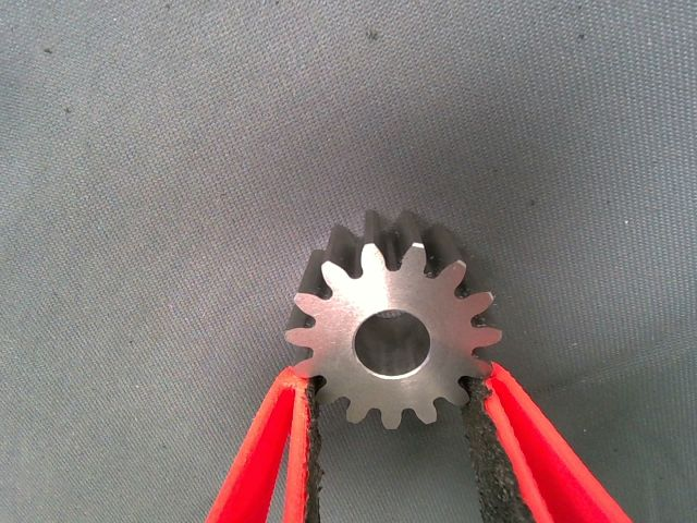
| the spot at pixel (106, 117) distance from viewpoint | 3.6 inches |
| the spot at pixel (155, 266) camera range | 4.1 inches |
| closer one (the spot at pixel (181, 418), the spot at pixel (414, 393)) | The spot at pixel (414, 393) |
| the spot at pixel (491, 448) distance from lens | 2.9 inches |
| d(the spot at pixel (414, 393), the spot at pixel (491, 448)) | 0.7 inches |
